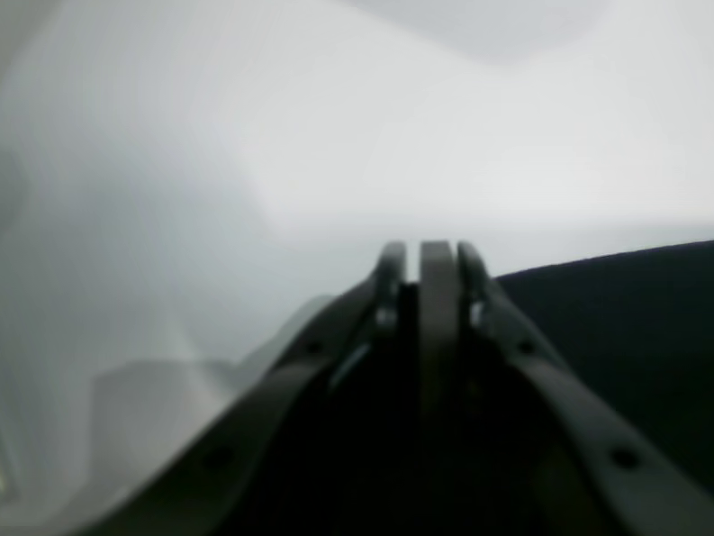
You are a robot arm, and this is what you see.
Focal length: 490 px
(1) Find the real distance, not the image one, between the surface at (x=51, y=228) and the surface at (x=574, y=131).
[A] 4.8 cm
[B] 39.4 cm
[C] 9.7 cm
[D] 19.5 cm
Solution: [D]
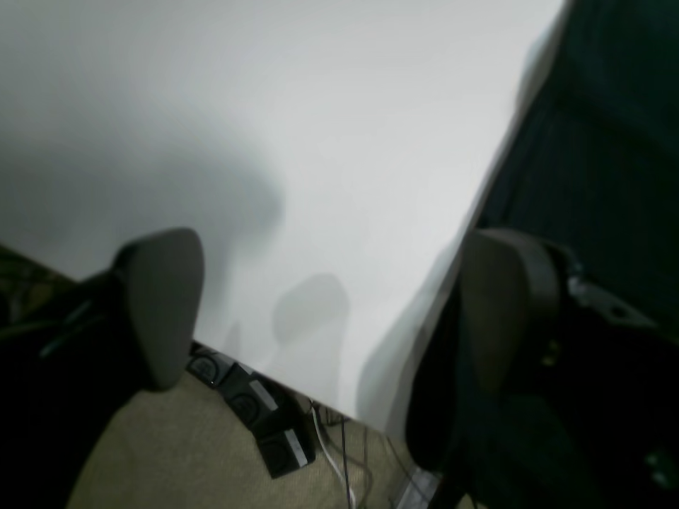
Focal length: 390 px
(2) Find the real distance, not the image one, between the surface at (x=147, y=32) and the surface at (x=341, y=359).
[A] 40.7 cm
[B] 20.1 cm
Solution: [B]
